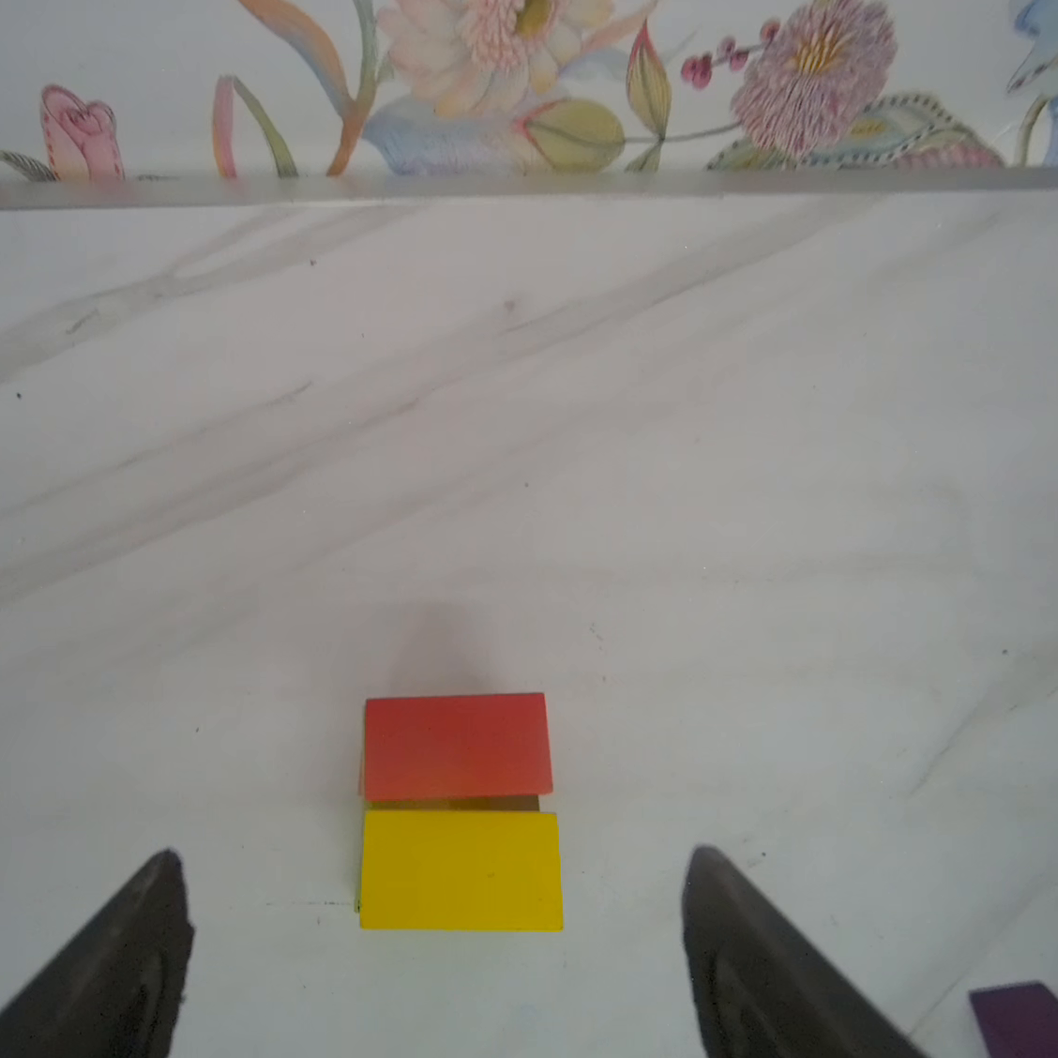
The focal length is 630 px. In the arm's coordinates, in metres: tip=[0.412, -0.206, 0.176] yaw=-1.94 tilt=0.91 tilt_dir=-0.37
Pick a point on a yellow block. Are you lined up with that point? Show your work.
Yellow block: pixel (461, 869)
Spot straight below the gripper: (431, 872)
Offset right in the picture ≈ 0.009 m
Offset up in the picture ≈ 0.001 m
Picture right, in the arm's axes = (cos(yaw), sin(yaw)) = (cos(-1.94), sin(-1.94)) = (-0.361, -0.933)
Picture up, in the arm's axes = (-sin(yaw), cos(yaw)) = (0.933, -0.361)
Move = offset right * picture right + offset up * picture up = 0.009 * (-0.361, -0.933) + 0.001 * (0.933, -0.361) = (-0.002, -0.009) m
Goal = tip + move = (0.412, -0.206) + (-0.002, -0.009) = (0.410, -0.215) m
Distance to move = sqrt((-0.002)^2 + (-0.009)^2) = 0.009 m
Lined up (within 0.02 m)? 0.009 < 0.02, so yes
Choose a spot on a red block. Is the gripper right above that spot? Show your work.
Red block: pixel (443, 745)
Spot straight below the gripper: (431, 872)
Offset right in the picture ≈ 0.004 m
Offset up in the picture ≈ 0.035 m
Picture right, in the arm's axes = (cos(yaw), sin(yaw)) = (cos(-1.94), sin(-1.94)) = (-0.361, -0.933)
Picture up, in the arm's axes = (-sin(yaw), cos(yaw)) = (0.933, -0.361)
Move = offset right * picture right + offset up * picture up = 0.004 * (-0.361, -0.933) + 0.035 * (0.933, -0.361) = (0.031, -0.016) m
Goal = tip + move = (0.412, -0.206) + (0.031, -0.016) = (0.443, -0.222) m
Distance to move = sqrt(0.031^2 + (-0.016)^2) = 0.035 m
Lined up (within 0.02 m)? 0.035 >= 0.02, so no
